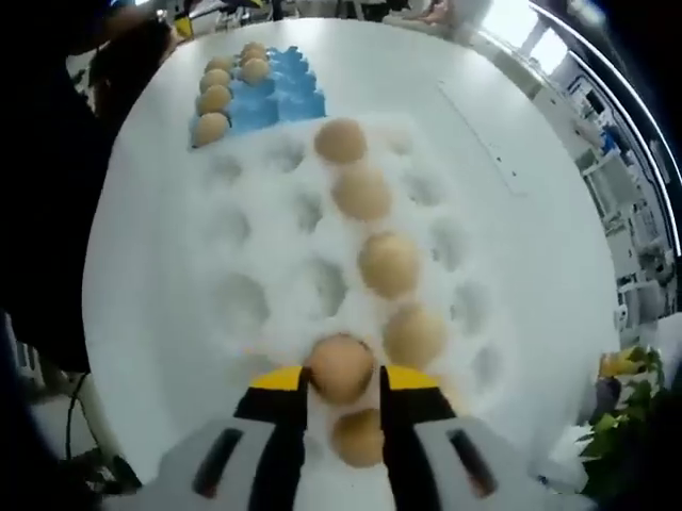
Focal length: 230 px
The camera is separated from the spot at (452,371) by 13.1 centimeters.
The white tray located at (266,245) appears at a camera distance of 13.6 centimeters.
The camera's distance to the spot at (342,137) comes out to 14.6 centimeters.
From the lens, the spot at (483,362) is about 15.8 centimeters away.
